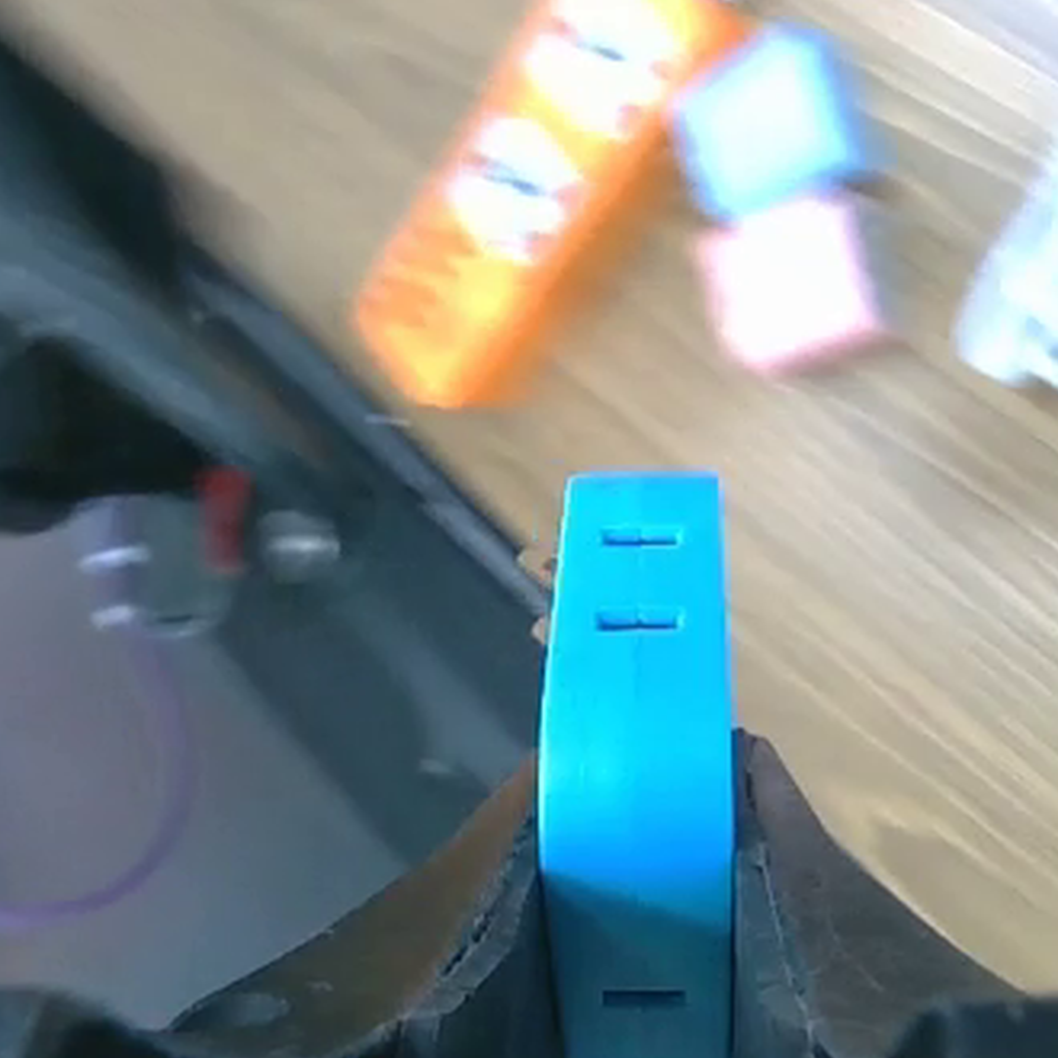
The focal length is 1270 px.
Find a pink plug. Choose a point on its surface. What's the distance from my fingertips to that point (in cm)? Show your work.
Where the fingertips would meet: at (654, 766), depth: about 14.9 cm
Pink plug: at (790, 270), depth: about 35.4 cm
Ahead = object depth - fingertip depth = 35.4 - 14.9 = 20.5 cm
Right of the fingertips: about 3.1 cm
Down from the fingertips: about -11.2 cm
Distance = sqrt(ahead^2 + right^2 + down^2) = sqrt(20.5^2 + 3.1^2 + (-11.2)^2) = 23.6 cm
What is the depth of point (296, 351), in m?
0.508
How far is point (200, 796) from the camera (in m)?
0.586
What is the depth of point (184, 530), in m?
0.563
